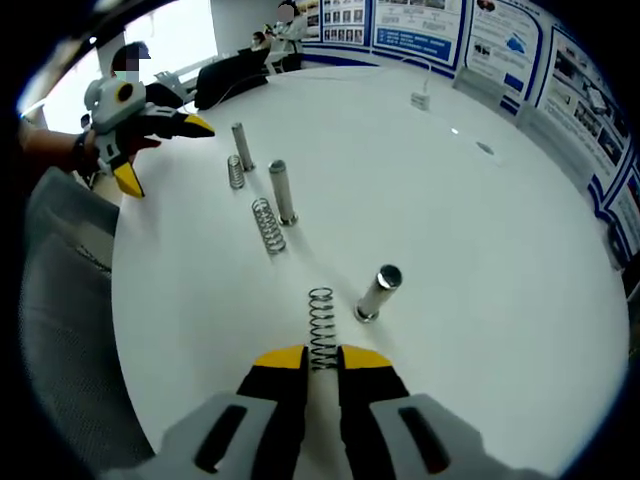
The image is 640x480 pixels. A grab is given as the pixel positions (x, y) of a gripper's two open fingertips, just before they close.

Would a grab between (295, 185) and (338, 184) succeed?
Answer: No

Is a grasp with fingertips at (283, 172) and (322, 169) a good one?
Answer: No

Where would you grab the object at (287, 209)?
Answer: [[261, 197], [305, 195]]

